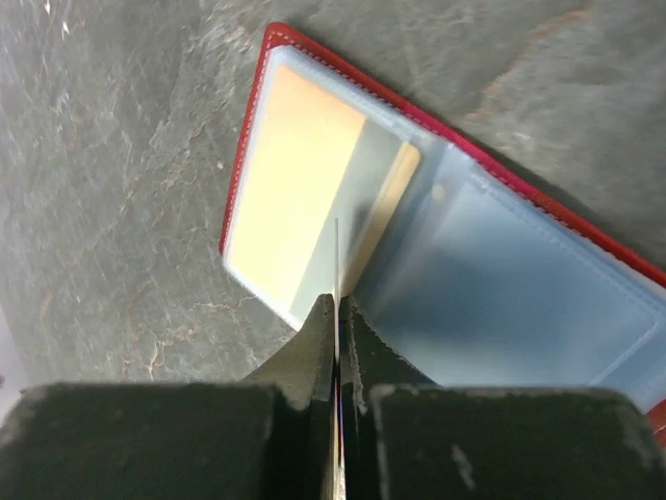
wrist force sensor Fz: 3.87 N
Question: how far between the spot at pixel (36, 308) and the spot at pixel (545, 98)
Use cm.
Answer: 55.8

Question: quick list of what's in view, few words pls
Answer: Gripper, open card holder, cards, mottled stone-like surface

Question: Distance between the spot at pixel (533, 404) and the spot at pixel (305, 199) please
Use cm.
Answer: 12.5

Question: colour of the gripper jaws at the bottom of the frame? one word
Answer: Black

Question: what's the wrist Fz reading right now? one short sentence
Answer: Wrist Fz reads 3.87 N.

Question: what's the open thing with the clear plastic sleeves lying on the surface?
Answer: It looks like an open wallet or card holder.

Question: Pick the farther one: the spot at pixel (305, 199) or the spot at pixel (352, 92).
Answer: spot at pixel (305, 199)

